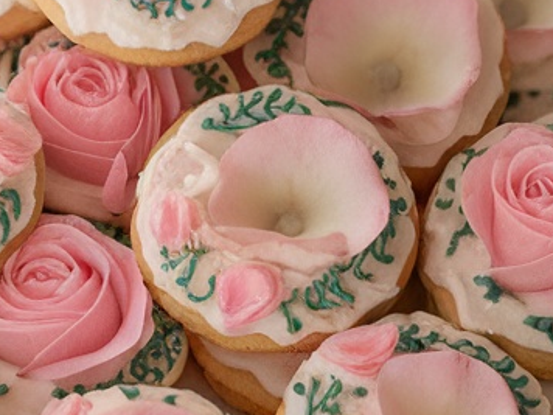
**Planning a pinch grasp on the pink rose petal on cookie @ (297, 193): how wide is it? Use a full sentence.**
Width-wise, the pink rose petal on cookie @ (297, 193) comes in at 4.0 cm.

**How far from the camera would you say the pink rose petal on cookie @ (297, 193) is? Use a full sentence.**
The scene depth at the pink rose petal on cookie @ (297, 193) is 67.4 cm.

